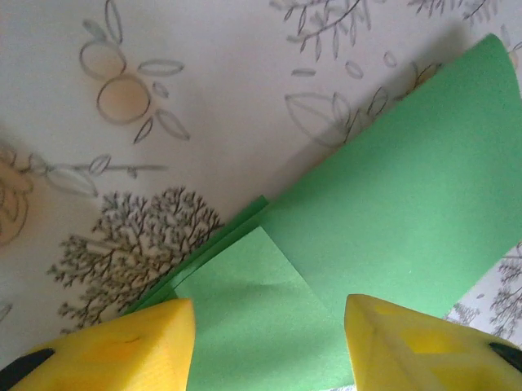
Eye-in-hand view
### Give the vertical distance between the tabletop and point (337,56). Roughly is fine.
0 cm.

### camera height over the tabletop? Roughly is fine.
9 cm.

